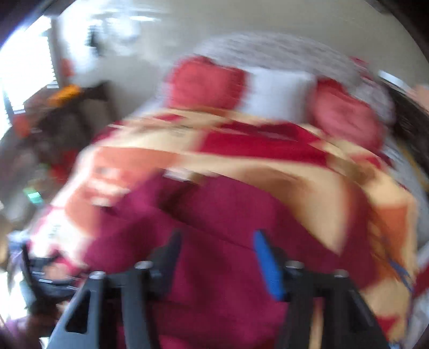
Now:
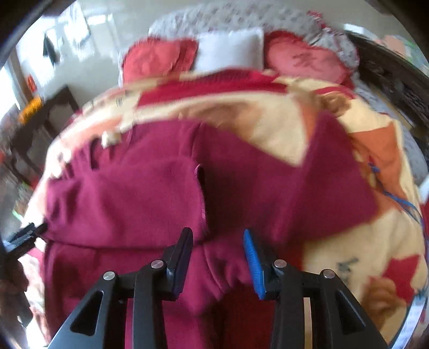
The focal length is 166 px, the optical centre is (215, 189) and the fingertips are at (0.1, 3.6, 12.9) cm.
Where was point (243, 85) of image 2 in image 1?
[298, 154]
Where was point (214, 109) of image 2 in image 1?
[271, 177]
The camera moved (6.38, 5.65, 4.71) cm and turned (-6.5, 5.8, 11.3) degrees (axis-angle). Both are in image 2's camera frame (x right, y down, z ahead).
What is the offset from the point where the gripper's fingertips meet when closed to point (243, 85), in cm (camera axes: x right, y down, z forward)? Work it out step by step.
In image 1: (298, 154)
Lens distortion: too large to triangulate
Depth ≈ 25.8 cm
Right of the camera ≈ 5.0 cm
Down from the camera ≈ -19.1 cm
From the fingertips = (right, down, depth) - fingertips = (5.0, -19.1, 25.8) - (0.1, 3.6, 12.9) = (4.9, -22.7, 12.9) cm
If I closed now, would that point be between the fingertips? no
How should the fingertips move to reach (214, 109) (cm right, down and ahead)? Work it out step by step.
In image 1: (271, 177)
Lens distortion: too large to triangulate
Depth ≈ 21.7 cm
Right of the camera ≈ -0.2 cm
Down from the camera ≈ -11.4 cm
From the fingertips = (right, down, depth) - fingertips = (-0.2, -11.4, 21.7) - (0.1, 3.6, 12.9) = (-0.3, -15.0, 8.8) cm
If I closed now, would that point be between the fingertips? no
